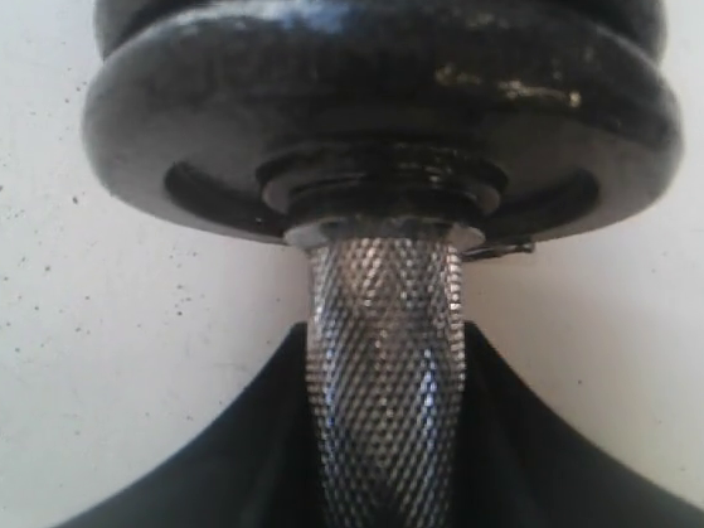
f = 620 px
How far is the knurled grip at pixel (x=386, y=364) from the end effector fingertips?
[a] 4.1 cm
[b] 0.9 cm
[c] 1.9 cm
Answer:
a
